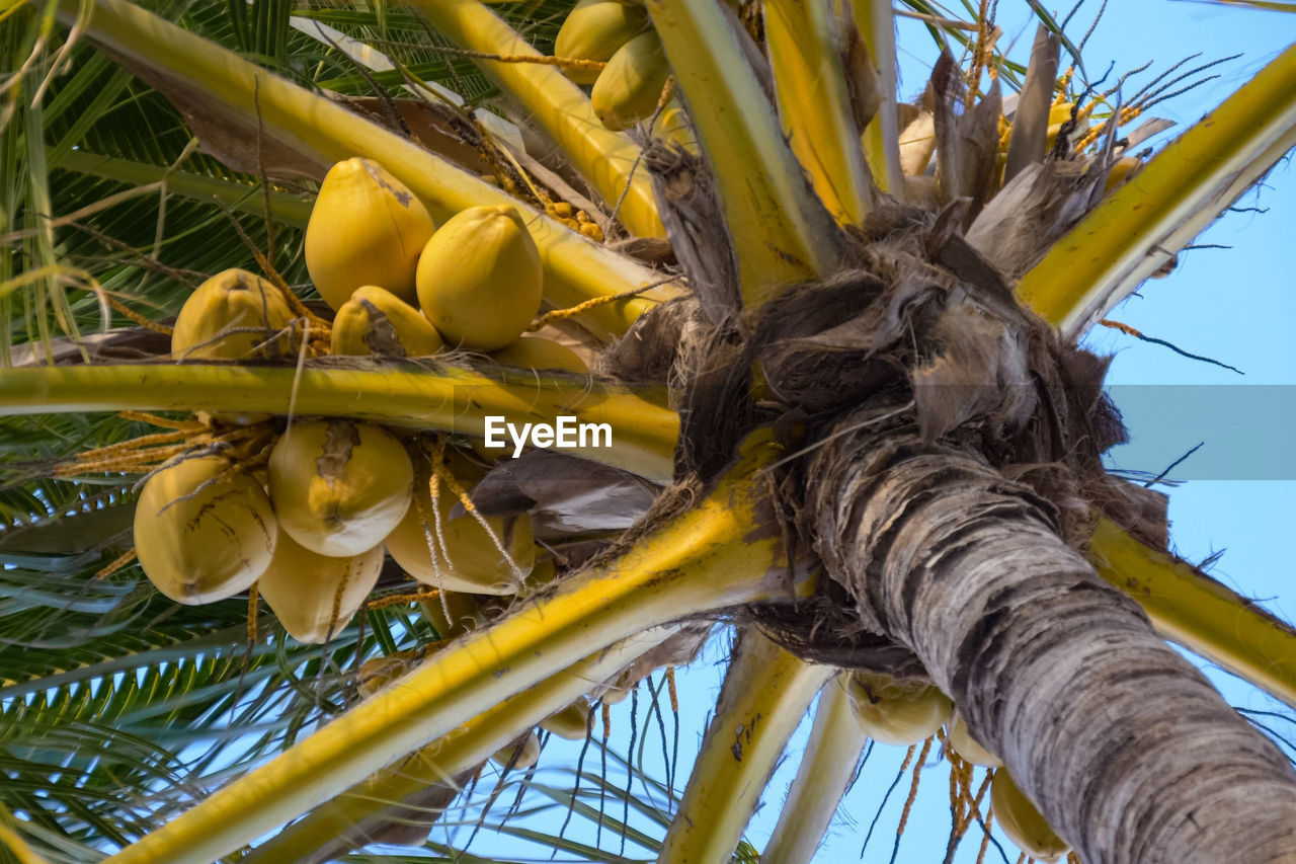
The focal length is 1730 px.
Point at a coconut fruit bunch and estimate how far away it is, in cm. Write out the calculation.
Pixel: (341, 466)
Edge pixels: (259, 595), (470, 209)
Size in pixels = sqrt((470 - 259)**2 + (595 - 209)**2) = 440 px
Actual size ~ 62.9 cm
Distance = focal length * actual size / size in pixels = 1730 * 62.9 / 440 = 247.3 cm
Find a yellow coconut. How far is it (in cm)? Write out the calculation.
Pixel: (461, 543)
Edge pixels: (402, 519), (531, 569)
Size in pixels = sqrt((531 - 402)**2 + (569 - 519)**2) = 138 px
Actual size ~ 20.7 cm
Distance = focal length * actual size / size in pixels = 1730 * 20.7 / 138 = 259.5 cm
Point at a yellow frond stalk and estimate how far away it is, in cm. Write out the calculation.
Pixel: (449, 754)
Edge pixels: (246, 863), (670, 625)
Size in pixels = sqrt((670 - 246)**2 + (863 - 625)**2) = 486 px
Actual size ~ 68.8 cm
Distance = focal length * actual size / size in pixels = 1730 * 68.8 / 486 = 244.9 cm
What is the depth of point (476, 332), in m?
2.517
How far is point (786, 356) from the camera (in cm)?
231.9
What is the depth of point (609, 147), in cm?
299.0
